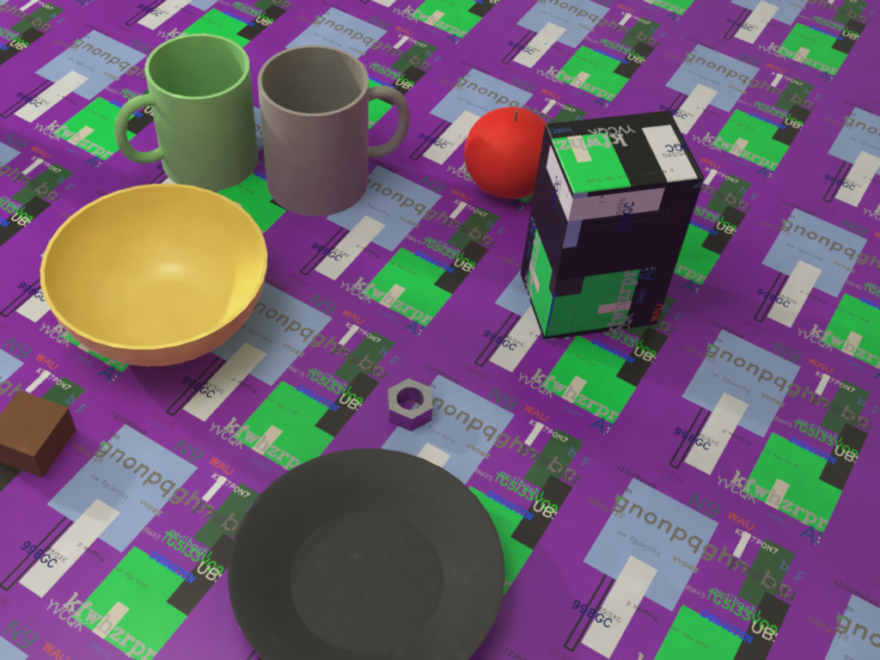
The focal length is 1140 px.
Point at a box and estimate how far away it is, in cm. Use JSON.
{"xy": [608, 222], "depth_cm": 81.1}
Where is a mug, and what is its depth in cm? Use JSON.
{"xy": [320, 144], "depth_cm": 91.7}
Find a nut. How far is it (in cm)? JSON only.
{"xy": [410, 394], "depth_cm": 85.9}
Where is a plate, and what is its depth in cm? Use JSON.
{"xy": [366, 562], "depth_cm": 77.5}
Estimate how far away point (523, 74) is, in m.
1.115
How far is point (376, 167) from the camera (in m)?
1.023
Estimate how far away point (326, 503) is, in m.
0.797
